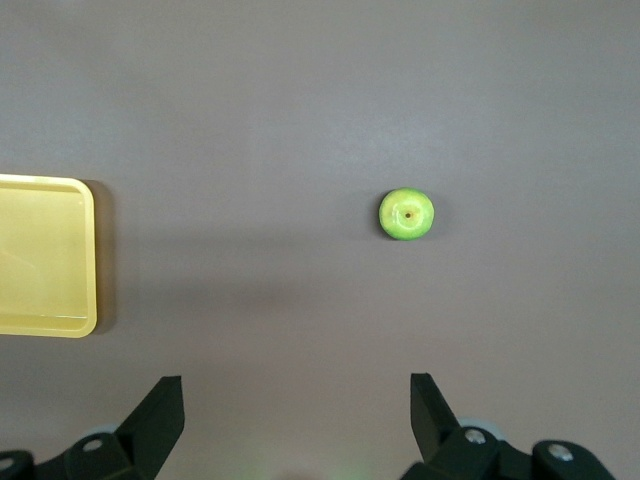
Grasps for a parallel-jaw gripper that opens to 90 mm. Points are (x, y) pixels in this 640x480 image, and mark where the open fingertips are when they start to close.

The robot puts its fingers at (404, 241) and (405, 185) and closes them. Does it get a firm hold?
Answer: Yes

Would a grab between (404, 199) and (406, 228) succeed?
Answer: No

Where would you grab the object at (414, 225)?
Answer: [[393, 240], [415, 186]]

